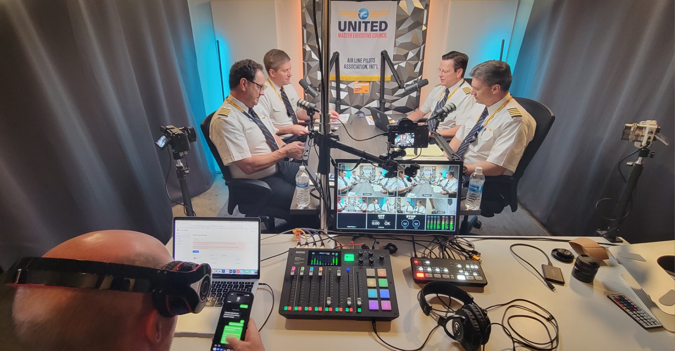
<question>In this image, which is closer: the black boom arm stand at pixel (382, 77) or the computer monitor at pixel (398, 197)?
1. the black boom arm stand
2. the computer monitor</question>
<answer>2.</answer>
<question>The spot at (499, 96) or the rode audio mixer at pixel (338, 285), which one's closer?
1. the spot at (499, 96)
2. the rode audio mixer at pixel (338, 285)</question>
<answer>2.</answer>
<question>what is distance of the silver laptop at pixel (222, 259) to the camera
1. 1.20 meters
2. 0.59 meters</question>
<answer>1.</answer>
